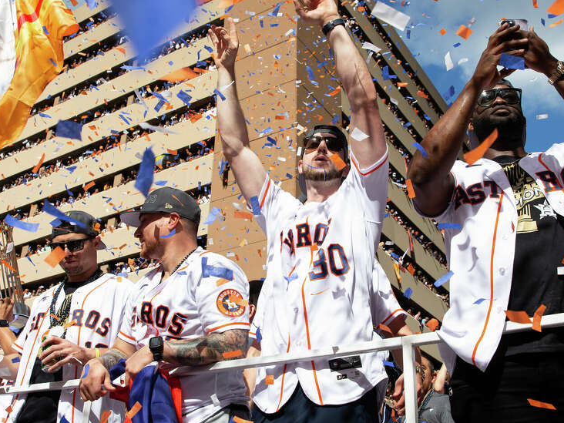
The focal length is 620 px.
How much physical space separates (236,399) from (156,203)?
46.4 inches

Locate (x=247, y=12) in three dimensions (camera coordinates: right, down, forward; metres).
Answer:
(-1.46, -8.52, 26.51)

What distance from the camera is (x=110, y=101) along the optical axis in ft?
118

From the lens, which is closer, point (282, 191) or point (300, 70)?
point (282, 191)

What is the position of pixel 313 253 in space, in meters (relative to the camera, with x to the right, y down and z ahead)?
(0.13, 0.17, 2.51)

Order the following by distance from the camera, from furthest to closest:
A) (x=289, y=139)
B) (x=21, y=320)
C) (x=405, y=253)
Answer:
(x=405, y=253) > (x=289, y=139) > (x=21, y=320)

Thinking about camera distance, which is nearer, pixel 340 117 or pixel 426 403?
pixel 426 403

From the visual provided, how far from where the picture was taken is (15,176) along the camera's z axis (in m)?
39.9

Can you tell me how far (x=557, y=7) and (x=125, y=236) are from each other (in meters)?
30.0

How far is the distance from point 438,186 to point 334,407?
2.72 ft

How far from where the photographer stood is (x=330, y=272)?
7.96 feet

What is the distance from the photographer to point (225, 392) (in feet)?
9.52

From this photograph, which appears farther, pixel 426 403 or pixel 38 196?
pixel 38 196

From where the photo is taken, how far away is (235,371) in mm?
2960

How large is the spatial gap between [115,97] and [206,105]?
8130mm

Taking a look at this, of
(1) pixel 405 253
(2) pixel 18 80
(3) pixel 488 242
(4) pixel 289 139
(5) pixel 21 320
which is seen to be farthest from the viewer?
(1) pixel 405 253

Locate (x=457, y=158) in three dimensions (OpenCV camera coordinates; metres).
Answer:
(0.61, -0.19, 2.14)

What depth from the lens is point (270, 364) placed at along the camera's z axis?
7.65 ft

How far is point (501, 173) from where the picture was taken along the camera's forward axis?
2138mm

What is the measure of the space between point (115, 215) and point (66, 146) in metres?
7.80

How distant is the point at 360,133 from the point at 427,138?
0.50 meters

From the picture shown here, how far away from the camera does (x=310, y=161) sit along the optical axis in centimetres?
285

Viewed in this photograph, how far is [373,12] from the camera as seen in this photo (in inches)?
111
